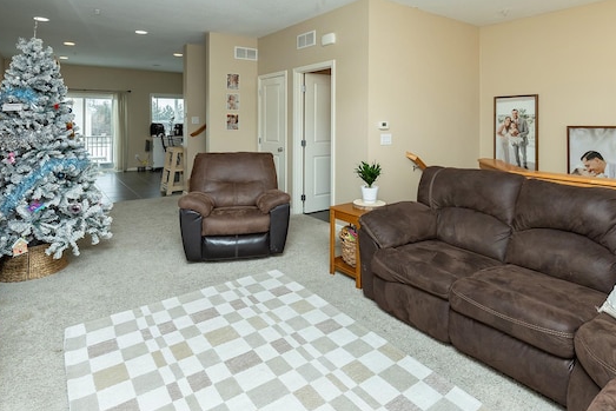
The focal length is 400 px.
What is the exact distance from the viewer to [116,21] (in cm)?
542

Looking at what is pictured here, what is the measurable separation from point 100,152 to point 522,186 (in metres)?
10.9

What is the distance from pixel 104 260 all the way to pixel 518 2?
5.22 meters

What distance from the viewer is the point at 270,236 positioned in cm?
366

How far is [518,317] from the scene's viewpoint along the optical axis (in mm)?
1826

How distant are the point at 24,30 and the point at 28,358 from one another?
5.89 meters

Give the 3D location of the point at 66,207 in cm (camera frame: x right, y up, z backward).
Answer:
(-201, -2, -328)

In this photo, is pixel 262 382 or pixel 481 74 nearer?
pixel 262 382

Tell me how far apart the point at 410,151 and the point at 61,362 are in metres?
4.06

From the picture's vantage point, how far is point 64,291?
300cm

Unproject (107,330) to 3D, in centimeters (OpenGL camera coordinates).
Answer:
(-122, -76, -242)

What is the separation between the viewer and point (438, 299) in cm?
223

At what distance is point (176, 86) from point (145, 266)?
885cm

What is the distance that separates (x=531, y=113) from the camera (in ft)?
17.0

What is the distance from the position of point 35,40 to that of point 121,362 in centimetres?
264

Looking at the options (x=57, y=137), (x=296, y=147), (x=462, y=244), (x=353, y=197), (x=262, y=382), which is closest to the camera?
(x=262, y=382)

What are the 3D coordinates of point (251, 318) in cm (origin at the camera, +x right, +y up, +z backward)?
(-37, -73, -259)

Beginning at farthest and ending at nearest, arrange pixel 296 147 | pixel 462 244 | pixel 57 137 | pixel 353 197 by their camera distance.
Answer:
1. pixel 296 147
2. pixel 353 197
3. pixel 57 137
4. pixel 462 244

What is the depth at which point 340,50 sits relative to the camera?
4644mm

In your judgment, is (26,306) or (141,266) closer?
(26,306)

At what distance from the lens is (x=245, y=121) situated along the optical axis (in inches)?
247

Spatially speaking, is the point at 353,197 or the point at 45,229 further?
the point at 353,197

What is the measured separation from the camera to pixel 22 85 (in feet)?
10.1
